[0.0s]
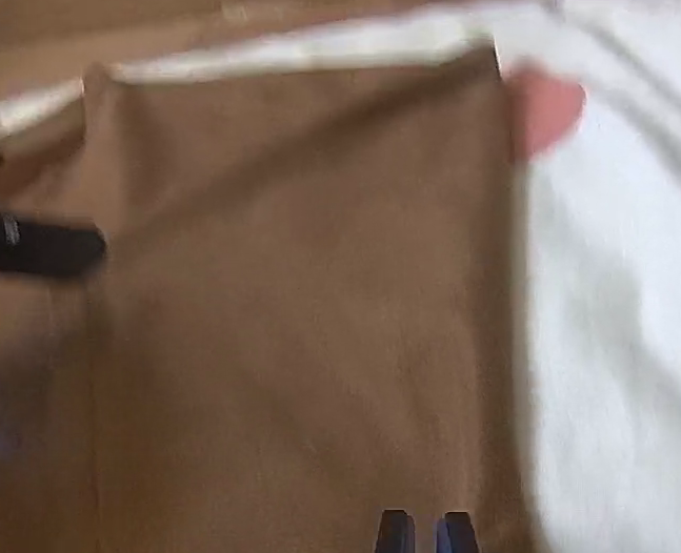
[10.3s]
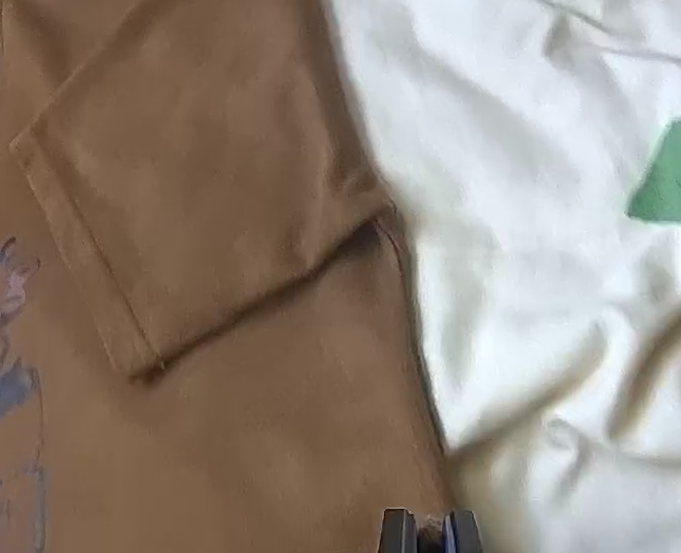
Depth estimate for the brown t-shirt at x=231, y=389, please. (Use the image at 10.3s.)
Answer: Approx. 29.6 centimetres
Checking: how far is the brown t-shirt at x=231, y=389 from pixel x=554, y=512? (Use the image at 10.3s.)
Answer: Approx. 13.0 centimetres
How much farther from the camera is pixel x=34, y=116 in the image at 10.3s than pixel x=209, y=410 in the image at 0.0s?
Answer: 18.1 centimetres
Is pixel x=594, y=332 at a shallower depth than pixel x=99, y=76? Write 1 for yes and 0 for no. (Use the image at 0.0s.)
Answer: 1
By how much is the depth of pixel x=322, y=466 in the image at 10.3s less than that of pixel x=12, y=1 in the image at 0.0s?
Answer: 35.5 centimetres
